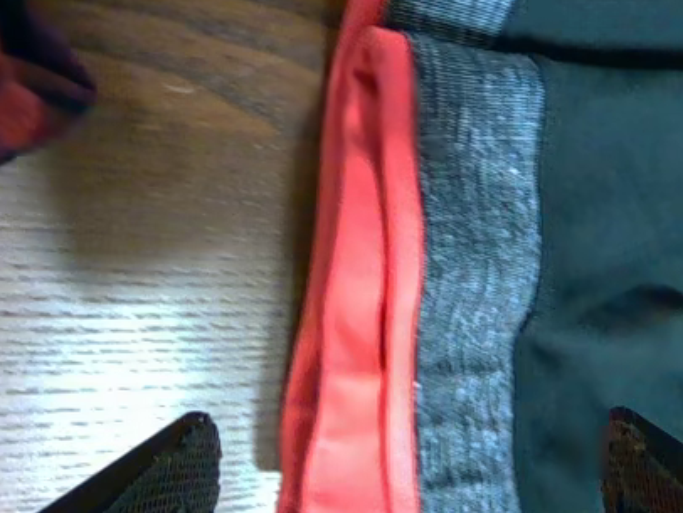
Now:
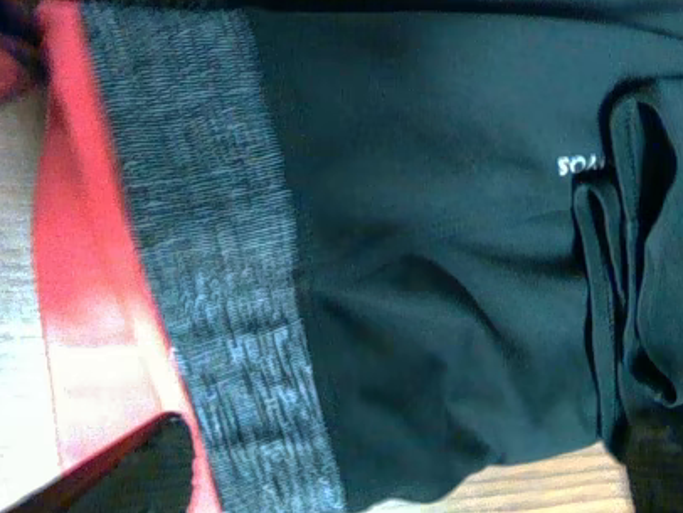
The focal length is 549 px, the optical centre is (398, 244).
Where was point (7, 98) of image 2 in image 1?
[36, 138]
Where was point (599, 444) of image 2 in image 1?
hidden
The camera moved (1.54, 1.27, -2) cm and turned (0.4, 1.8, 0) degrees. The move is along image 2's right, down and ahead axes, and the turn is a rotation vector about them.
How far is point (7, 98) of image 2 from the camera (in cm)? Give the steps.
Same point in image 1: (36, 138)
Lens distortion: small
With the camera's turn undone = (36, 138) rotated by (-0.4, -1.8, 0) degrees = (11, 140)
Parallax in y = 140 − 98 = 42 px
Pixels from centre = 140 − 244 = -104 px
Depth = (focal length × move down − pixels from centre × move ahead) ÷ parallax = (549 × 1.27 − (-104) × (-2)) ÷ 42 = (697.23 − 208) ÷ 42 = 489.23 ÷ 42 = 11.6 cm
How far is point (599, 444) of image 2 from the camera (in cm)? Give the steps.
Same point in image 1: hidden, so can't triangulate
Depth by eye ≈ 26.1 cm
